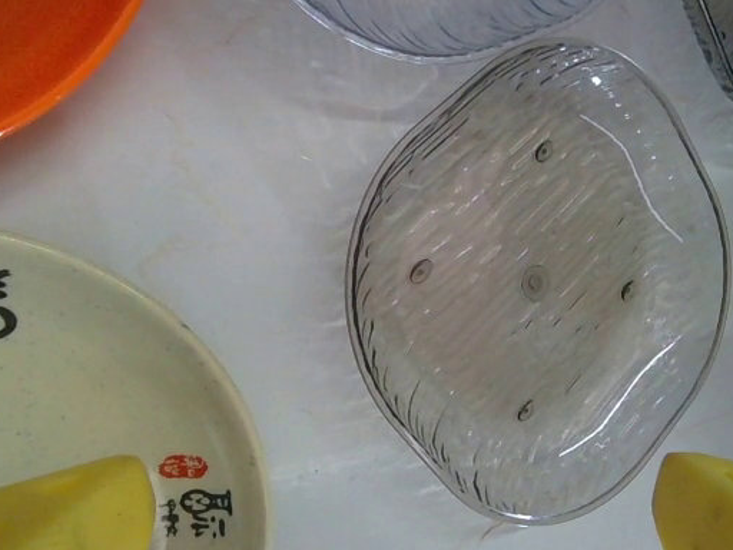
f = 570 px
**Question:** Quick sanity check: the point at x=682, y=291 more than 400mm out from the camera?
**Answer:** nope

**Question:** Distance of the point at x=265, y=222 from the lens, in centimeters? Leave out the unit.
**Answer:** 15.7

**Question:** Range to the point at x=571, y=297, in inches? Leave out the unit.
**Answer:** 7.9

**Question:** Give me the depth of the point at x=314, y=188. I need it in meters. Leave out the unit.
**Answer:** 0.162

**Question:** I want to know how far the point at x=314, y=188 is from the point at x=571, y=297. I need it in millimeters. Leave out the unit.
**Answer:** 103

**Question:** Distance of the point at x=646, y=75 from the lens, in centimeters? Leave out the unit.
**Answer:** 20.9

